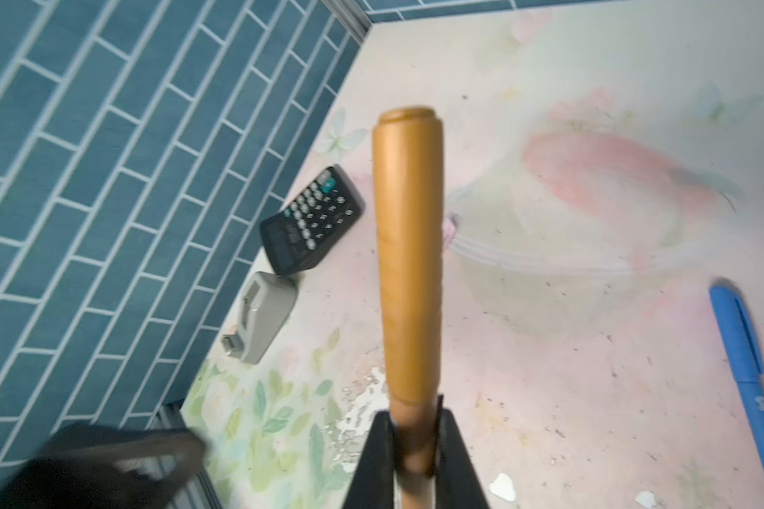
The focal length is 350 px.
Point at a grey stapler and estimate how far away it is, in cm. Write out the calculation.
Location: (261, 314)
Edge pixels: (240, 360), (279, 276)
Size in pixels = sqrt((279 - 240)**2 + (360 - 276)**2) = 93 px
True size ~ 12.2 cm
Distance = focal length * true size / size in pixels = 350 * 12.2 / 93 = 45.9 cm
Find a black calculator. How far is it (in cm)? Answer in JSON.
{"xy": [312, 220], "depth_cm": 50.7}
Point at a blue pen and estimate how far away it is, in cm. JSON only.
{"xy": [753, 398], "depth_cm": 21.9}
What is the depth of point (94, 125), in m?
0.446
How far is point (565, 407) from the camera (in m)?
0.281
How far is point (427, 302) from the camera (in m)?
0.062
